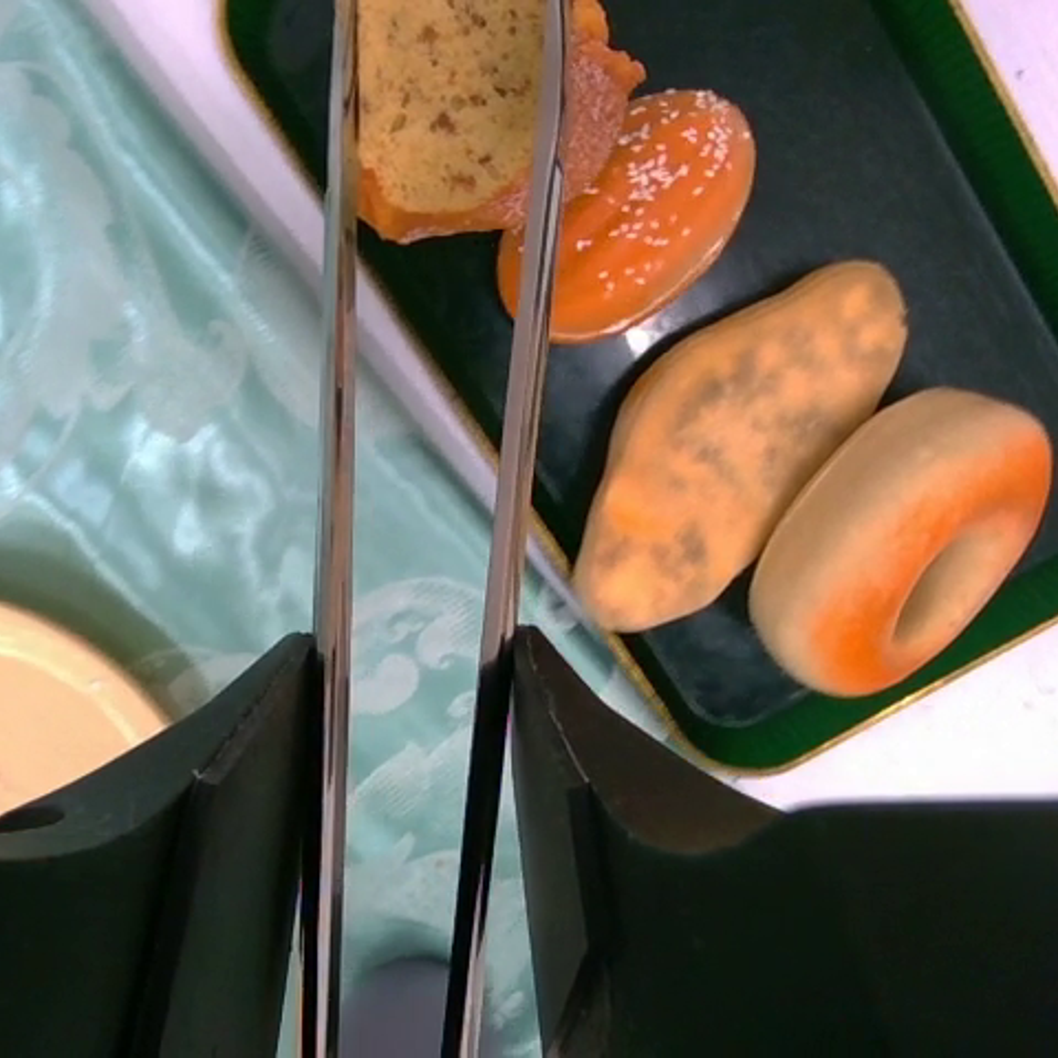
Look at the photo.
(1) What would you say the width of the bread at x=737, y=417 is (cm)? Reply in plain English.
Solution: Somewhere near 5.7 cm.
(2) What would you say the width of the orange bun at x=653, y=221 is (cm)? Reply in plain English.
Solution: Somewhere near 4.0 cm.
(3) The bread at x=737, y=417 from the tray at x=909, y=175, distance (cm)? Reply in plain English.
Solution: Somewhere around 10.0 cm.
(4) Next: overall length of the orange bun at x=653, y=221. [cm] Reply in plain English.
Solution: Around 7.7 cm, longest side.
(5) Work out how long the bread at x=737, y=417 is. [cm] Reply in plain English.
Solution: 12.7 cm.
